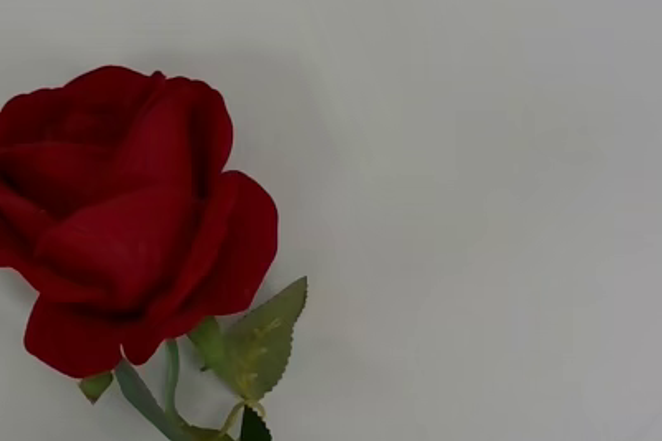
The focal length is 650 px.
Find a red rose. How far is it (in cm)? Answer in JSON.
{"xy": [121, 212], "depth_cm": 16.0}
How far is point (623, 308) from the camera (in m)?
0.266
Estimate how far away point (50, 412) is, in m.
0.245
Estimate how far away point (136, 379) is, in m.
0.244
